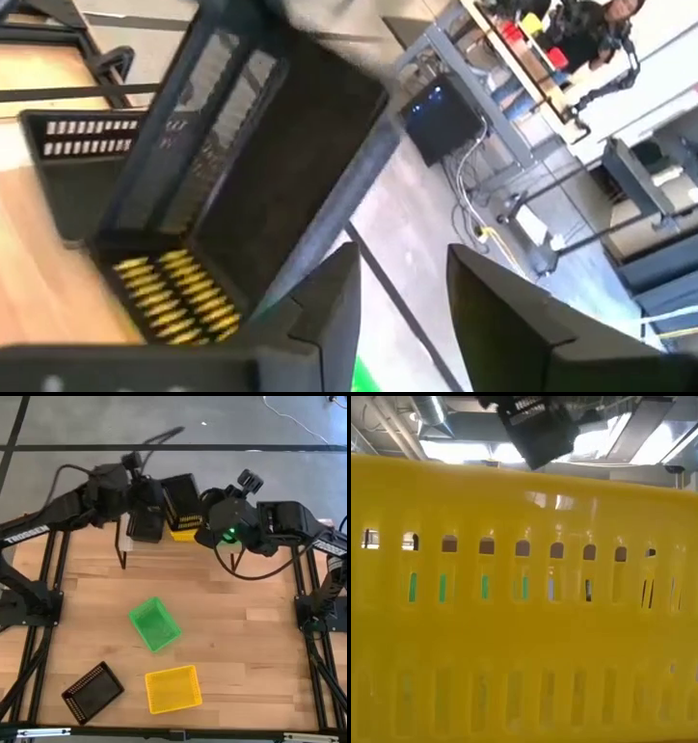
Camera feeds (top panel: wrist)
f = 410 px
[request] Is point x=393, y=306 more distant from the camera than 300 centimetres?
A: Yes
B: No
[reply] B
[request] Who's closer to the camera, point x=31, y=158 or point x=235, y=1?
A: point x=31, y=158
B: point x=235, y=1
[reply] B
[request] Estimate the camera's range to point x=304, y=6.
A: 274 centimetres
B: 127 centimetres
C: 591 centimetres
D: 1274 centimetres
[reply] A
